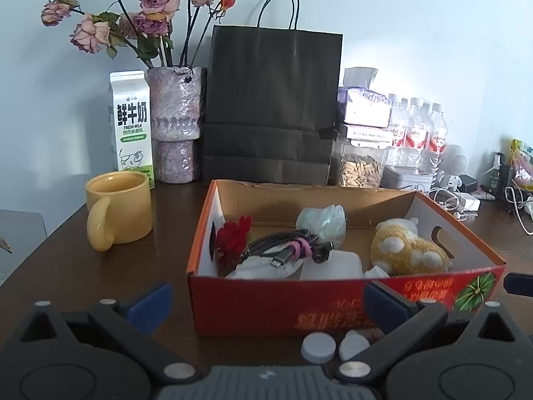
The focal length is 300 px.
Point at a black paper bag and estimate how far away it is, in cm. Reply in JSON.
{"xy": [272, 102], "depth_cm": 55.7}
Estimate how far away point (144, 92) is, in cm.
49.6
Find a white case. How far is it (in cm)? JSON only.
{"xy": [332, 267], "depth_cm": 29.4}
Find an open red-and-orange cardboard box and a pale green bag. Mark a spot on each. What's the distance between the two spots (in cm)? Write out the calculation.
Open red-and-orange cardboard box: at (254, 307), depth ≈ 23.3 cm
Pale green bag: at (322, 221), depth ≈ 37.3 cm
Difference across the image ≈ 10.2 cm
Depth difference = 37.3 - 23.3 = 14.0 cm
Distance = √(difference across the image² + depth difference²) = √(10.2² + 14.0²) = 17.3 cm
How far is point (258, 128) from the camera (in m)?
0.575
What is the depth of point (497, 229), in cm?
51.5
